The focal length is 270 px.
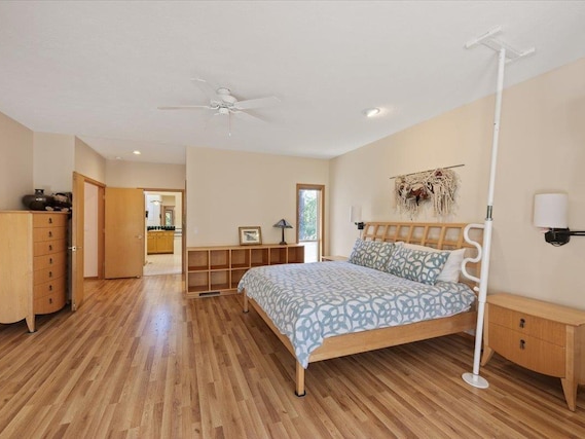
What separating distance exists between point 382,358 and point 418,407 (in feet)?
2.41

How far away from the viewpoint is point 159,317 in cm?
386

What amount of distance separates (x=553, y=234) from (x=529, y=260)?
0.37 m

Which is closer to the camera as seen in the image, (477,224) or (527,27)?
(527,27)

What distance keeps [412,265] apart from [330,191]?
331cm

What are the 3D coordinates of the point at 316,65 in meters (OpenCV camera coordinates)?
(0.21, -1.33, 2.33)

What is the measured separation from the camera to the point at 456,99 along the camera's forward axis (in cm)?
299

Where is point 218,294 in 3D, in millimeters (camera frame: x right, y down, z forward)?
(-1353, 1380, 5015)

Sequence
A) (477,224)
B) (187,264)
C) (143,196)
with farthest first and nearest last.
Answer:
(143,196) > (187,264) > (477,224)

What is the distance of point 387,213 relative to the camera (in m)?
4.39

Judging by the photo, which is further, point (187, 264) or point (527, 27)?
point (187, 264)

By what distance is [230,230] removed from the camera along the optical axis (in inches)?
212

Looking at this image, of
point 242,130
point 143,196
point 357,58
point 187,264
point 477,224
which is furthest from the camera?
point 143,196

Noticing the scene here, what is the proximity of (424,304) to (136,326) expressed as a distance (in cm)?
344

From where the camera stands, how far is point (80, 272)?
421cm

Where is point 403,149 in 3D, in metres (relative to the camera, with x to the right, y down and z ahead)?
(1.68, -1.05, 4.06)

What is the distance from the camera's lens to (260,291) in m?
3.18

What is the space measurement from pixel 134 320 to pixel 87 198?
11.8 feet

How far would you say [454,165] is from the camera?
3.31m

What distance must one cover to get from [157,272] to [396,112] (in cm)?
645

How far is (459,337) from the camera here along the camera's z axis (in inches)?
126

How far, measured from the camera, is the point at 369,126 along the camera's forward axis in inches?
155
